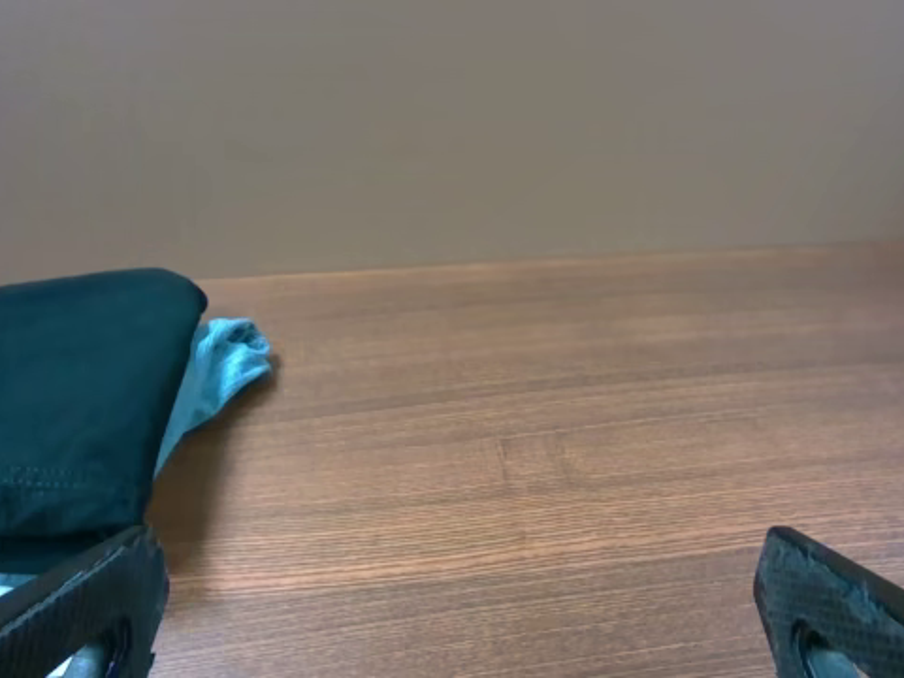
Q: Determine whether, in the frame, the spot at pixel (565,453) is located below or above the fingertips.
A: above
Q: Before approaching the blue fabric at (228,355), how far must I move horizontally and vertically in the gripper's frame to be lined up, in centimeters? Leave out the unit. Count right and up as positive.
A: [-16.0, -11.7]
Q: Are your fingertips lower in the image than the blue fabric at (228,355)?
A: yes
